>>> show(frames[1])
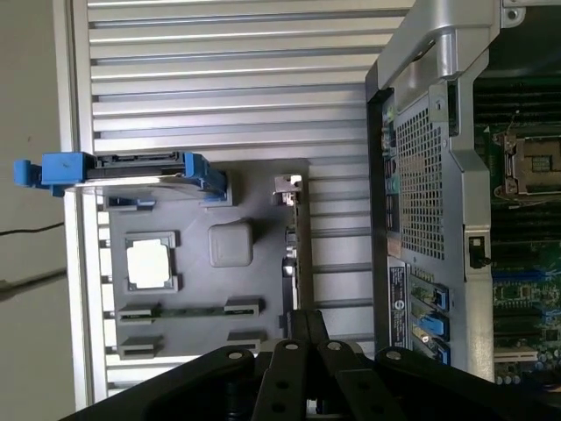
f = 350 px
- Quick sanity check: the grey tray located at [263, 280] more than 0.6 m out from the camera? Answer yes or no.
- No.
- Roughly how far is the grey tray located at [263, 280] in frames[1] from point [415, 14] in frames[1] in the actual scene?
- 0.274 m.
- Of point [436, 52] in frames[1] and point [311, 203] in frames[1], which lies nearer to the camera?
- Point [436, 52] in frames[1].
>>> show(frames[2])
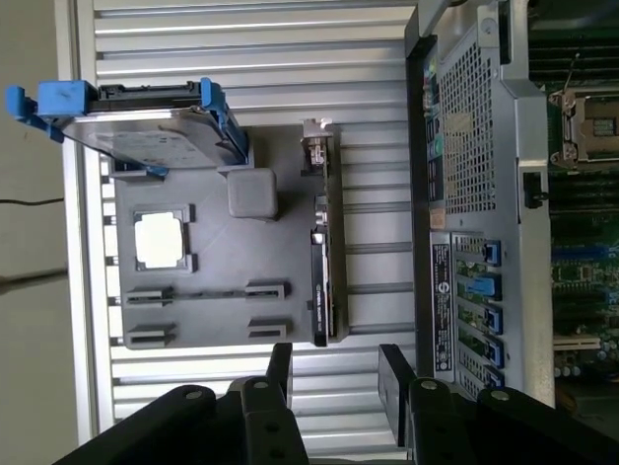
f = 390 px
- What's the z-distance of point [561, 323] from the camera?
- 0.358 m.
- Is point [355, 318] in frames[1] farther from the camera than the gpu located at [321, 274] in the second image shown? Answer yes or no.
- Yes.
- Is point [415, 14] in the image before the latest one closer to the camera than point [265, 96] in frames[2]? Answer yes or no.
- Yes.
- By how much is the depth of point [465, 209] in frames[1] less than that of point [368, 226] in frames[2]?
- 0.169 m.
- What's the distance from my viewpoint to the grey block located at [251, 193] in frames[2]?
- 0.234 m.
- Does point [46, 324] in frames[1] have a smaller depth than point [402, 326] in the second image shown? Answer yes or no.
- No.
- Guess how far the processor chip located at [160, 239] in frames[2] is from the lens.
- 0.355 m.
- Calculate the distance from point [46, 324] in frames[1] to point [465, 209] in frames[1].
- 1.403 m.
